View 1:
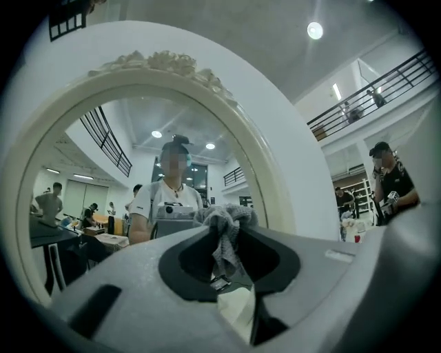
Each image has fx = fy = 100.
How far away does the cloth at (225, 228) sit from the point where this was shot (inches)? 3.7
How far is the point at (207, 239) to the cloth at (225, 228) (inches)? 0.9
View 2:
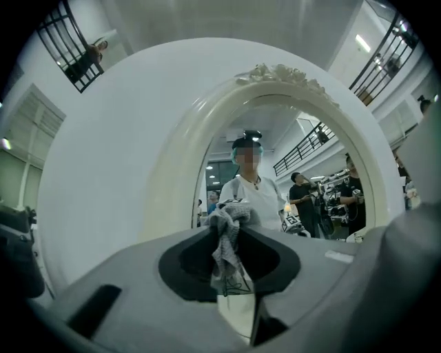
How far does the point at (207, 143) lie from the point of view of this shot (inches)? 5.4
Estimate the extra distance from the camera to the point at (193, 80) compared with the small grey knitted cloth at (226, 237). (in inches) 2.3
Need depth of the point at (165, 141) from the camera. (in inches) 4.6
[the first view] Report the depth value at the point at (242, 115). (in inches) 7.2
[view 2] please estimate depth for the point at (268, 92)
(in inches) 7.2
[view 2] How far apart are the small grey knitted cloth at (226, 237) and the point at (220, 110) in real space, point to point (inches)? 6.5
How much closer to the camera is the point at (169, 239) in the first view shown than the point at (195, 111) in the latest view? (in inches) 2.5
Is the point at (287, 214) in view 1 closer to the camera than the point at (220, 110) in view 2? No
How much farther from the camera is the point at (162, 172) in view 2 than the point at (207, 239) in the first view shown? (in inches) 1.1
